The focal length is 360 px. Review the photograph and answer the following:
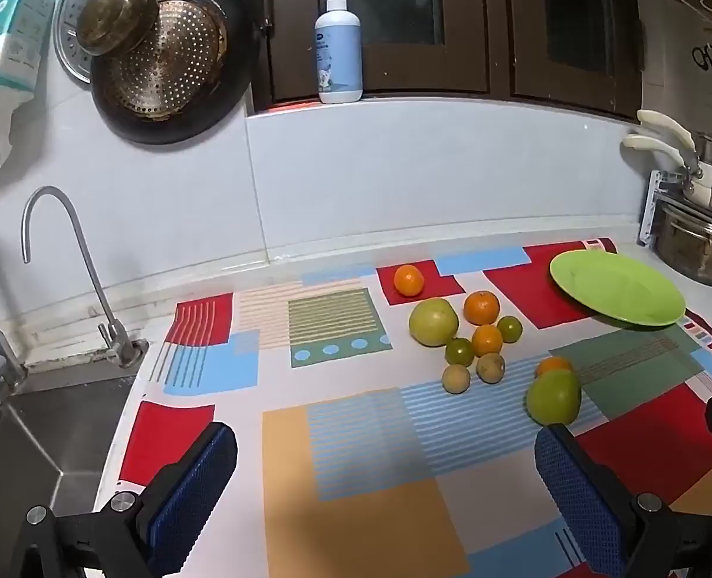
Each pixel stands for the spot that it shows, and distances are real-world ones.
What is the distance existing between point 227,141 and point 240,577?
459mm

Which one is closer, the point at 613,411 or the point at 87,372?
the point at 613,411

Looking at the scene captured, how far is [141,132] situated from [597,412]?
585 millimetres

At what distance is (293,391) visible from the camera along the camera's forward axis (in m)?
0.332

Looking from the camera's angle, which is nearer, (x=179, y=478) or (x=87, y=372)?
(x=179, y=478)

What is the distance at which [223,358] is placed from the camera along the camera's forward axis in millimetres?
387

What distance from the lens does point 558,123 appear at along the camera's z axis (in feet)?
1.558

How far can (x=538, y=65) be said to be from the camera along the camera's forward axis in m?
0.484

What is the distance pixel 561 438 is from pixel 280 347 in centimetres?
34.5

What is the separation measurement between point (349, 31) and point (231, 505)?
1.719 ft

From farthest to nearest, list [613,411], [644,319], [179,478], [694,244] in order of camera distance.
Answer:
1. [694,244]
2. [644,319]
3. [613,411]
4. [179,478]

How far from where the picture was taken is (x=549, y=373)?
25.8 centimetres

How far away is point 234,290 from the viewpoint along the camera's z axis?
498 mm

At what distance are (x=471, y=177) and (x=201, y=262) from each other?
1.346 ft

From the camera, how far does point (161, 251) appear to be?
0.469m

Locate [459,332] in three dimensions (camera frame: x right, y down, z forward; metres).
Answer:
(0.115, 0.048, 0.391)

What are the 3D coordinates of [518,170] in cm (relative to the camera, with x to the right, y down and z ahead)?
(24.7, -19.0, 50.5)

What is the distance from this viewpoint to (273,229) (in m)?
0.490

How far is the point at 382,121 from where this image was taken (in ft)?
1.459

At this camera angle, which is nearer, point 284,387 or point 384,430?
point 384,430

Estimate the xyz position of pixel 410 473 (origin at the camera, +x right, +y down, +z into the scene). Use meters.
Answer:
(0.039, 0.136, 0.241)

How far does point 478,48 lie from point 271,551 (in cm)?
67.4

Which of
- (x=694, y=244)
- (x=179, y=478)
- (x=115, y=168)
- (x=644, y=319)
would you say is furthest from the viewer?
(x=694, y=244)
